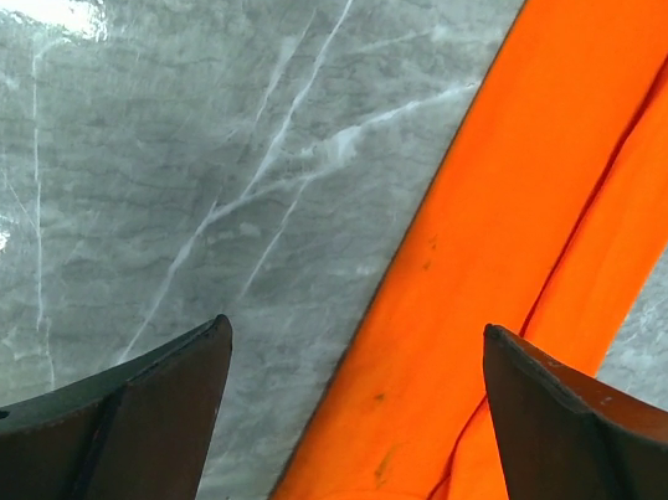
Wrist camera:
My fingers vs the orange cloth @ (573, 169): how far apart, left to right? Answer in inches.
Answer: 4.6 inches right.
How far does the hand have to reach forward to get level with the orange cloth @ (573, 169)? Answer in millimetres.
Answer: Roughly 144 millimetres.
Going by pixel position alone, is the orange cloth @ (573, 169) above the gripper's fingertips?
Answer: Yes.
